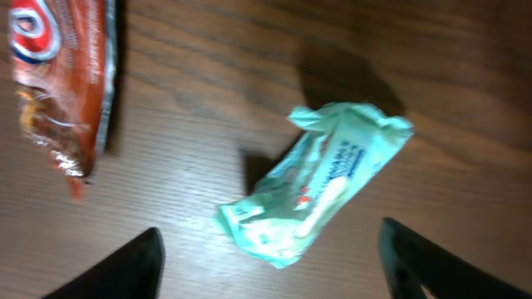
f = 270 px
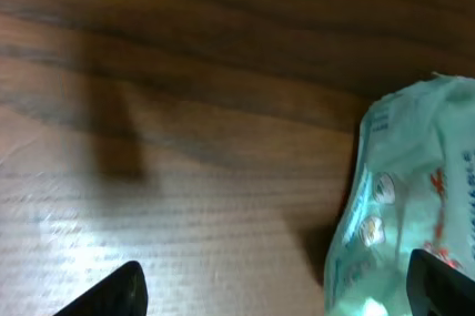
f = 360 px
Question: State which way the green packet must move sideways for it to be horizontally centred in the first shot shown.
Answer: Left.

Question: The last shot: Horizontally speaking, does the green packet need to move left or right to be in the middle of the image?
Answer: Left.

